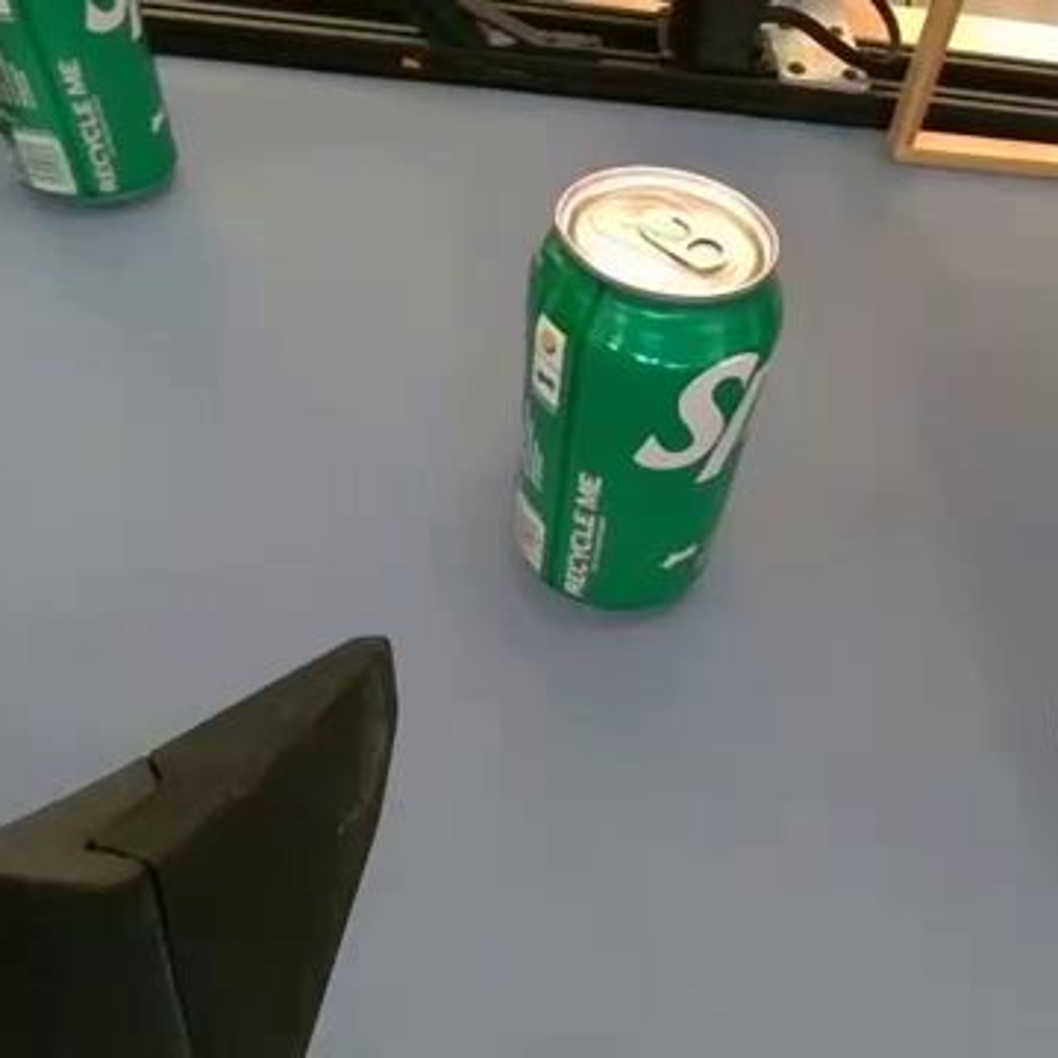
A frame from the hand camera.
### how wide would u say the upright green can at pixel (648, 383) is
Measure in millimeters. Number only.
60

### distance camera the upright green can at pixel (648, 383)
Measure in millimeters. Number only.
227

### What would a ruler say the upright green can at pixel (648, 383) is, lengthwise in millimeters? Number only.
127

